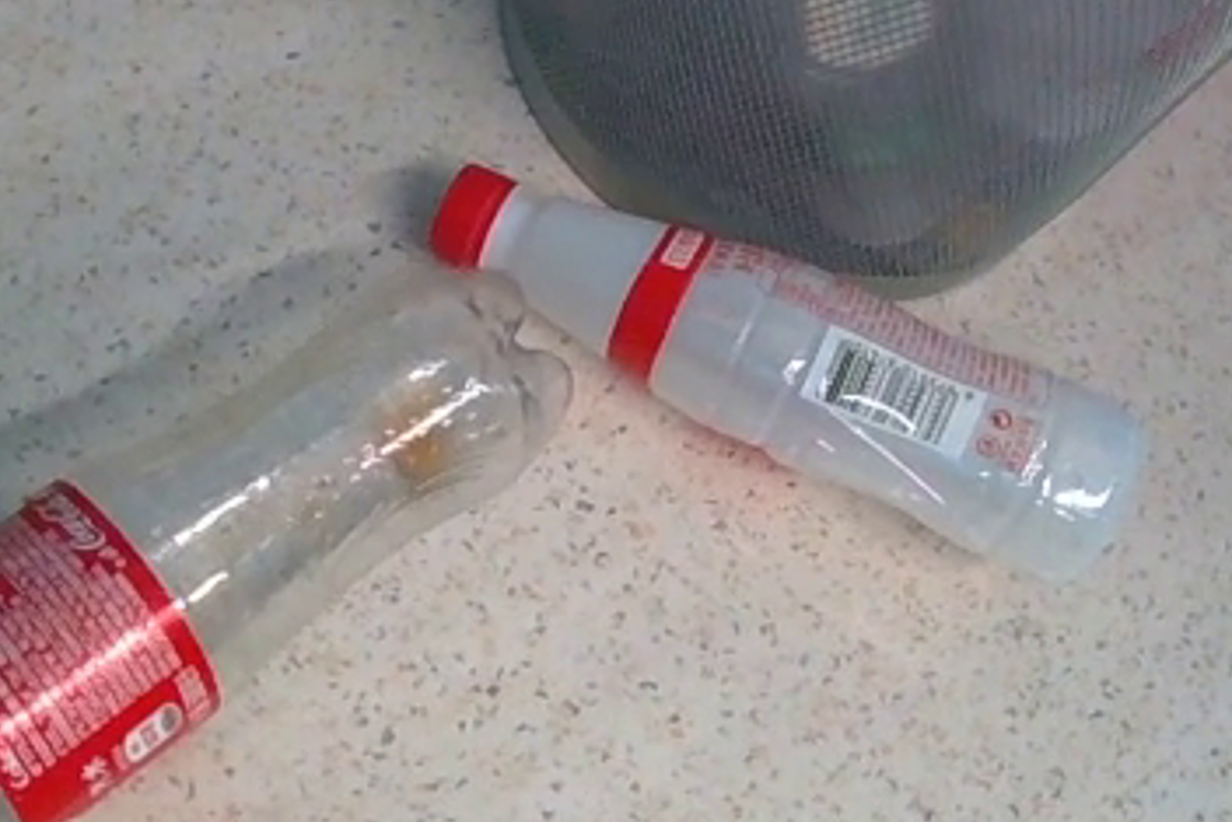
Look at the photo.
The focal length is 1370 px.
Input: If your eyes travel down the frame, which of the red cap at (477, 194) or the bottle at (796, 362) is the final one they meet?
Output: The bottle
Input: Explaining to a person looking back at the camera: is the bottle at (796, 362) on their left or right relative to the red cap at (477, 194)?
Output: Left
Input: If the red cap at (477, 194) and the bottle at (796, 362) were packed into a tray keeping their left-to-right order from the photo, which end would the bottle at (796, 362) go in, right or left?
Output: Right
